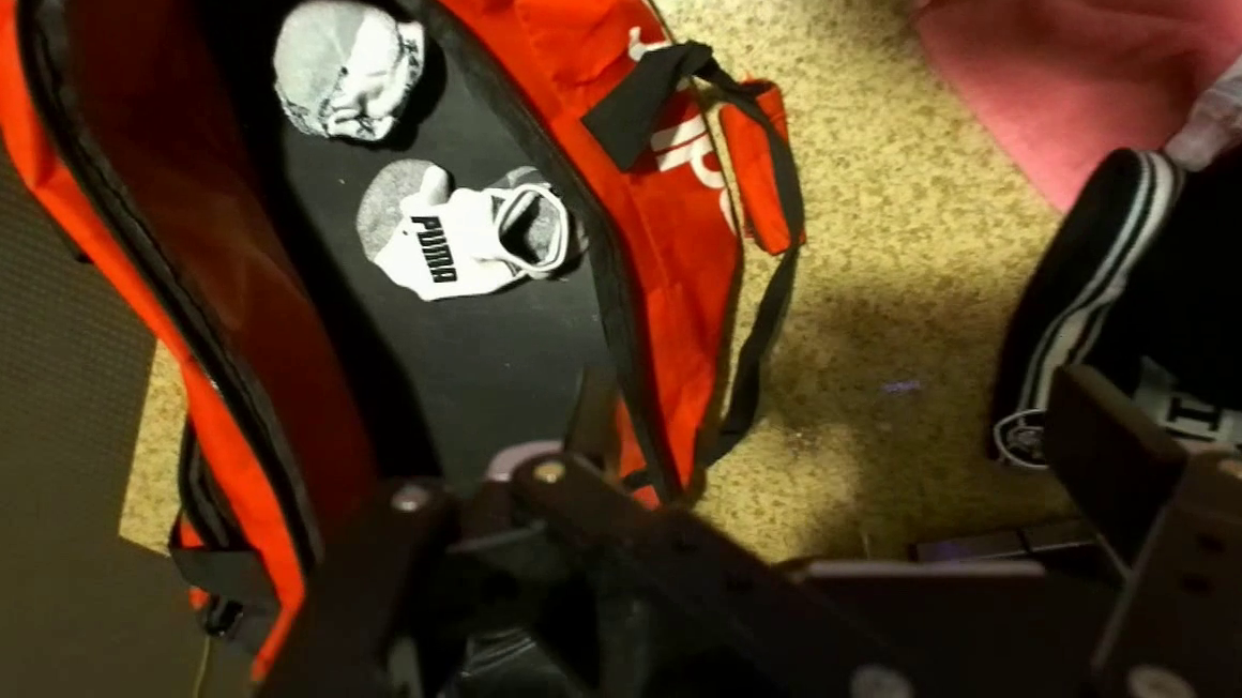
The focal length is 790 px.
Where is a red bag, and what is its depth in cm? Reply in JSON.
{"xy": [359, 383], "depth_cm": 58.9}
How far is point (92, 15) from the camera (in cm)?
37.0
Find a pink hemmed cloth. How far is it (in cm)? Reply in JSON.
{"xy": [1087, 21], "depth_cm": 45.8}
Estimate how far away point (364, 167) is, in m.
0.544
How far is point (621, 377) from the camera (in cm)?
44.7
